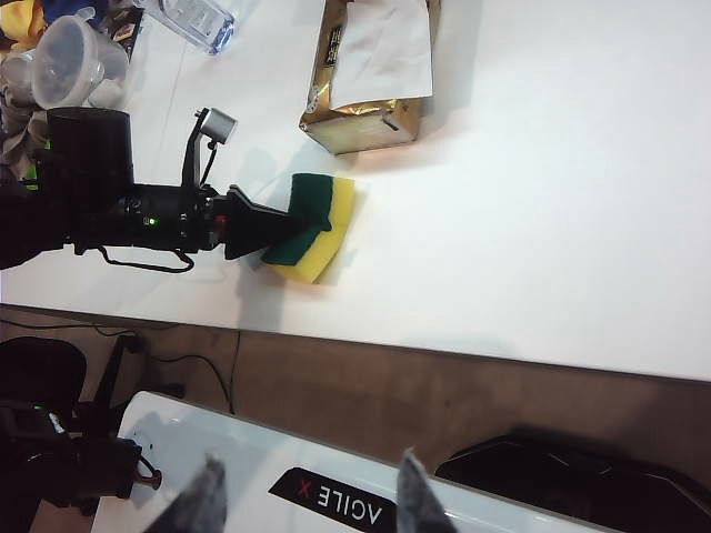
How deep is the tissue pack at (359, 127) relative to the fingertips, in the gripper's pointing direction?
Approximately 366 millimeters.
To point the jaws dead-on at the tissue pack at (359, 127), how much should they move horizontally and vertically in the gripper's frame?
Left by 1 millimeter; down by 43 millimeters.
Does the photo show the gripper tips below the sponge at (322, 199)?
Yes.
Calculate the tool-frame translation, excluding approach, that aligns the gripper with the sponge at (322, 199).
It's 34 millimeters to the left and 108 millimeters down in the gripper's frame.
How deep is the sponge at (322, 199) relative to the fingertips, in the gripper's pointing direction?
Approximately 361 millimeters.
